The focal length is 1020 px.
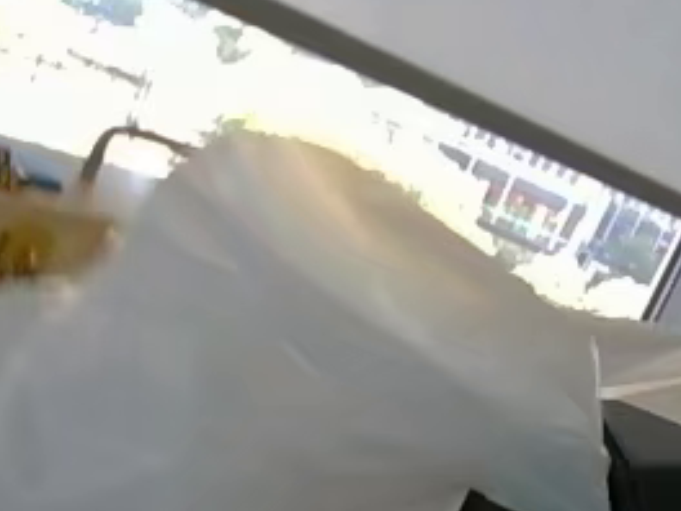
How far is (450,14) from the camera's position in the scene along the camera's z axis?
0.960 metres

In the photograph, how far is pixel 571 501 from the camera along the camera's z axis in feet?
0.239

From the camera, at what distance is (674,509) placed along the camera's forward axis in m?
0.068

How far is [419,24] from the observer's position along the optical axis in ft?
3.129

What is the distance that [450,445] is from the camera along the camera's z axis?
0.265ft

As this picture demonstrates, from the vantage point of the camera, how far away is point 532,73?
1012 mm

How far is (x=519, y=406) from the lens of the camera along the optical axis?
0.079 m

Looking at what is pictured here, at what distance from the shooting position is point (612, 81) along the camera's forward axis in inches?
41.30
